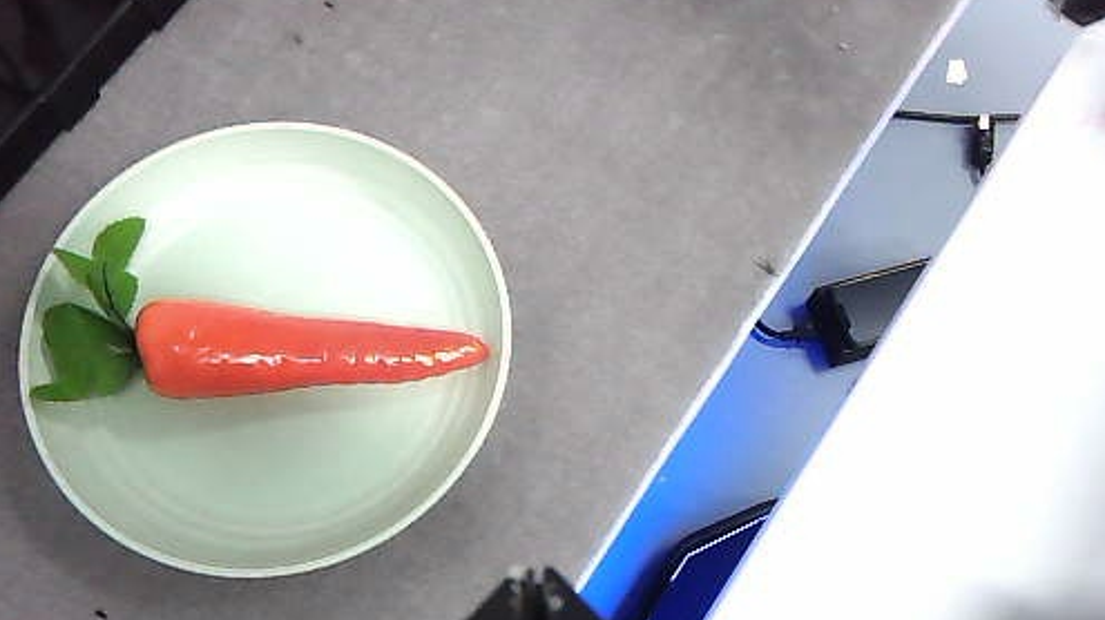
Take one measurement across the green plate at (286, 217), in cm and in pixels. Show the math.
Actual size ≈ 19.5 cm
Edge pixels: (264, 123), (264, 574)
Size in the image = 574 - 123 = 451 px
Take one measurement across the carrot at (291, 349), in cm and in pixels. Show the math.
Actual size ≈ 13.8 cm
Edge pixels: (137, 349), (487, 349)
Size in the image = 487 - 137 = 350 px
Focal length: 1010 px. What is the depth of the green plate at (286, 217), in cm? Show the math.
Depth = focal length × actual size / size in the image = 1010 × 19.5 / 451 = 43.7 cm
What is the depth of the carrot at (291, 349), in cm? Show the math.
Depth = focal length × actual size / size in the image = 1010 × 13.8 / 350 = 39.8 cm
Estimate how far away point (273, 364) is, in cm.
40.4
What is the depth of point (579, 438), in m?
0.43
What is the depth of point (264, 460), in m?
0.42
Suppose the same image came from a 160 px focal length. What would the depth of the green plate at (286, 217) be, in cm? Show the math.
Depth = focal length × actual size / size in the image = 160 × 19.5 / 451 = 6.9 cm
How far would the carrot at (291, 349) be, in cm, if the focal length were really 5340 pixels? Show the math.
Depth = focal length × actual size / size in the image = 5340 × 13.8 / 350 = 210.5 cm
